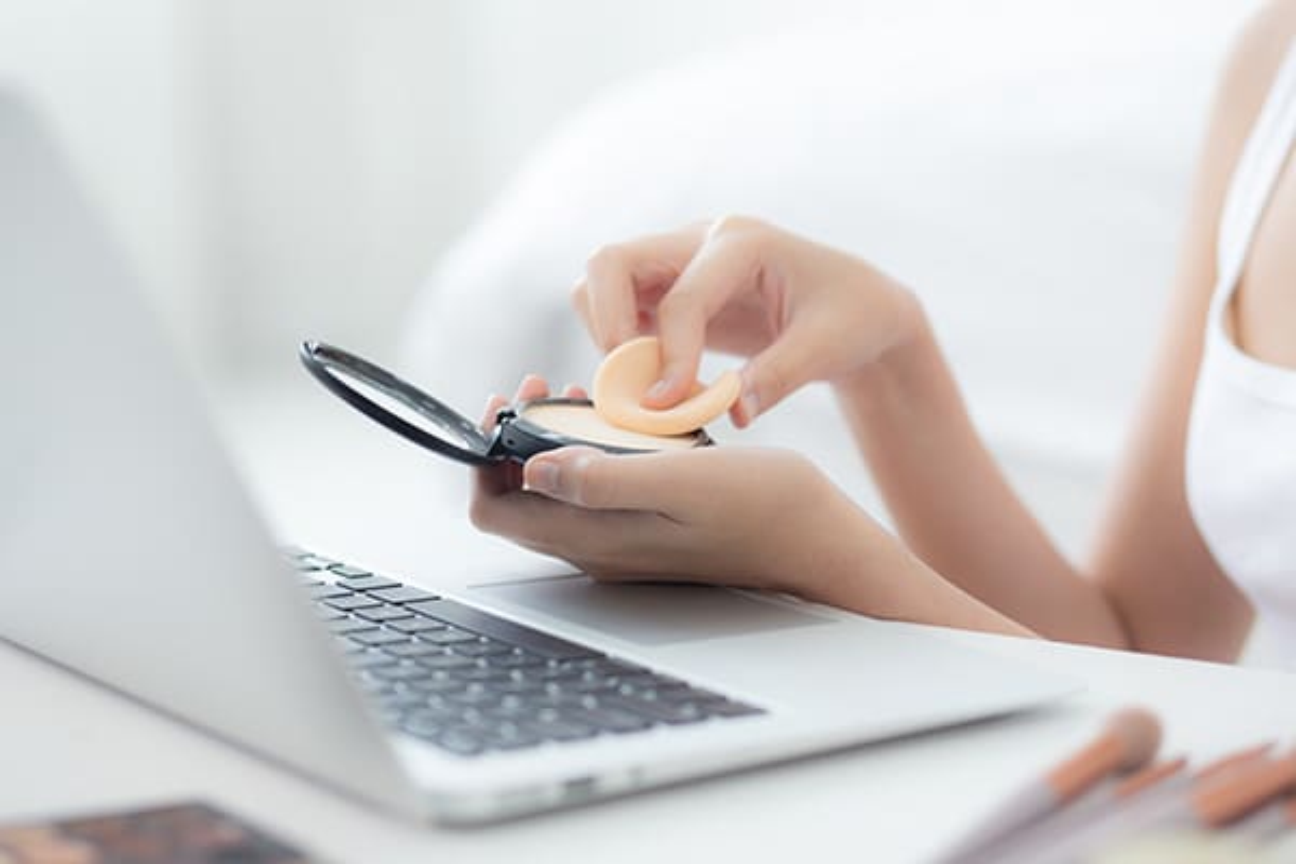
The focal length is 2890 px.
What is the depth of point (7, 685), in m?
0.785
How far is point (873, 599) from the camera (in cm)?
90.5
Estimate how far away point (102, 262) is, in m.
0.663
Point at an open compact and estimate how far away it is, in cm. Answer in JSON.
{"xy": [463, 433], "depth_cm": 89.4}
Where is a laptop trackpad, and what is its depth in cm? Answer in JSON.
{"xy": [653, 610], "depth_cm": 86.9}
